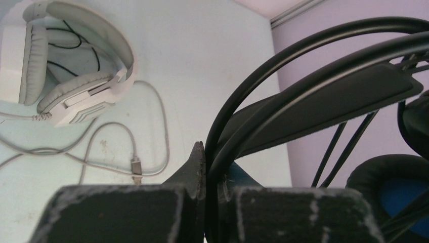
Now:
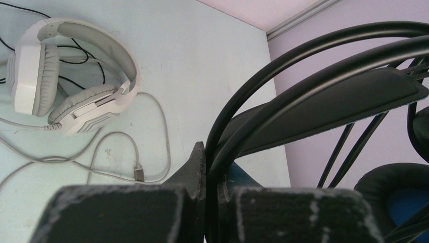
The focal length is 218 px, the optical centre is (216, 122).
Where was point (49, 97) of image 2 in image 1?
[37, 84]
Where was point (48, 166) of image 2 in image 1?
[39, 159]
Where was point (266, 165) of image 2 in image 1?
[267, 158]
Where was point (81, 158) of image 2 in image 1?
[74, 150]
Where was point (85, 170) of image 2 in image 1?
[79, 162]
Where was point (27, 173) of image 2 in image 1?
[16, 166]
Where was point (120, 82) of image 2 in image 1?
[115, 70]
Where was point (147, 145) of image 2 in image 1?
[145, 136]
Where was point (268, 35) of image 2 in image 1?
[272, 22]
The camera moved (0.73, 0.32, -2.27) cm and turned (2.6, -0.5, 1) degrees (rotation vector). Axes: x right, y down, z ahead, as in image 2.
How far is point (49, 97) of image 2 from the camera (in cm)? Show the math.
In image 1: (37, 84)
Lens distortion: small
With the camera's turn undone = (37, 84) rotated by (-2.6, 0.5, -1) degrees = (41, 97)
Disparity in x = 41 - 49 = -8 px, too small to triangulate
Depth by eye ≈ 30.1 cm
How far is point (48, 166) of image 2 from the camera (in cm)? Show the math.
In image 1: (39, 159)
Lens distortion: small
With the camera's turn undone = (39, 159) rotated by (-2.6, 0.5, -1) degrees = (41, 172)
Disparity in x = 41 - 48 = -7 px, too small to triangulate
Depth by eye ≈ 35.2 cm
